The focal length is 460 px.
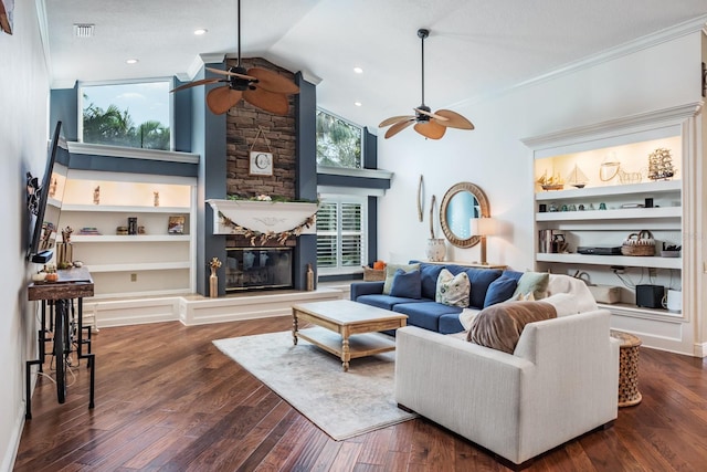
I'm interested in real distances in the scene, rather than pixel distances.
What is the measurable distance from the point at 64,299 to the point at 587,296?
399 centimetres

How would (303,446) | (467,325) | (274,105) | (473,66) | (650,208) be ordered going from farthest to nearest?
(473,66)
(650,208)
(274,105)
(467,325)
(303,446)

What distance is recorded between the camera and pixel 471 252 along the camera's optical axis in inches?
280

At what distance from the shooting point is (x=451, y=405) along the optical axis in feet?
9.07

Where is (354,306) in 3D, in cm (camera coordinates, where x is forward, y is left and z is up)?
(493, -1, -75)

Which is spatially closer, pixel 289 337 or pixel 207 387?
pixel 207 387

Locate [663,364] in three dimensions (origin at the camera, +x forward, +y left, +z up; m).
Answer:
(4.38, -2.94, -1.22)

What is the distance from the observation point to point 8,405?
2.50m

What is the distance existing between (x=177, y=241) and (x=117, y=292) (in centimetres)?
113

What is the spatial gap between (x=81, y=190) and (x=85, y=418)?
4581 millimetres

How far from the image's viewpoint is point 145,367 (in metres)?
4.30

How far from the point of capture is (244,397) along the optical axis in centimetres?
354

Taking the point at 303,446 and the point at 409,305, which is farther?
the point at 409,305

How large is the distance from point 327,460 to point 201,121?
556 centimetres

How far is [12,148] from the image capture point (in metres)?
2.61

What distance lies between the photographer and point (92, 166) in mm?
6309

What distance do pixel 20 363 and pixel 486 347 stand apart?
3033 mm

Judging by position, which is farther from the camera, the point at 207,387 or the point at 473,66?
the point at 473,66

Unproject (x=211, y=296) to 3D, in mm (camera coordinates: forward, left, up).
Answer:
(6605, 2032, -870)

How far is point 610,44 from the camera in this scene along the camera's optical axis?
5.18 meters

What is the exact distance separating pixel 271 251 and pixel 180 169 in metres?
1.84

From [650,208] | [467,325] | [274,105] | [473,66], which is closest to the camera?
[467,325]

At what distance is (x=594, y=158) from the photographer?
5.75 metres
